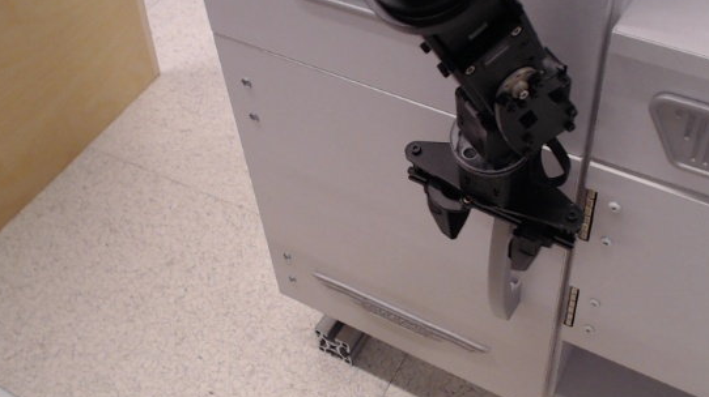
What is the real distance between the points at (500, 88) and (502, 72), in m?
0.009
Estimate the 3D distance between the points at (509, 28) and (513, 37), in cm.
0.5
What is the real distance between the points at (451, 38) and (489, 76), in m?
0.03
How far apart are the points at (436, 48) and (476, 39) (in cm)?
1.8
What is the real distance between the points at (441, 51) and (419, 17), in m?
0.03
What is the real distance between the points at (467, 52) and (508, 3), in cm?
2.3
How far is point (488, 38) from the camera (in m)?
0.29
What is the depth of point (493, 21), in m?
0.30
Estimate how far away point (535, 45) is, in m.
0.31
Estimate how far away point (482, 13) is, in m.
0.29
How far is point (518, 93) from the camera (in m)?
0.32
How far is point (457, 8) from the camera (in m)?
0.25
